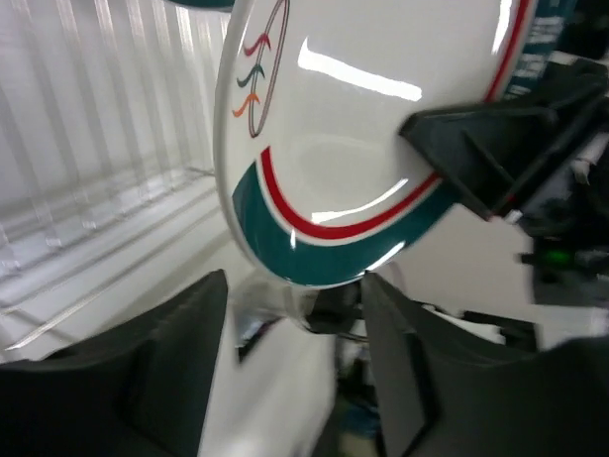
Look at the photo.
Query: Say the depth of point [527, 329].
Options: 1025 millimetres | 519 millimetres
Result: 519 millimetres
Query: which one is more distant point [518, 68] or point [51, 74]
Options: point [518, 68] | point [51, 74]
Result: point [51, 74]
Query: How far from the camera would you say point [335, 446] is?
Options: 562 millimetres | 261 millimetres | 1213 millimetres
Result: 1213 millimetres
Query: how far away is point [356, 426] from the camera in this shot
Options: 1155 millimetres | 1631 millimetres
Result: 1155 millimetres
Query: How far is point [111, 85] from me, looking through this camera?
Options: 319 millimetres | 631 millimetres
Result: 319 millimetres
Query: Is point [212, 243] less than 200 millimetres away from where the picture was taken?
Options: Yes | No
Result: No
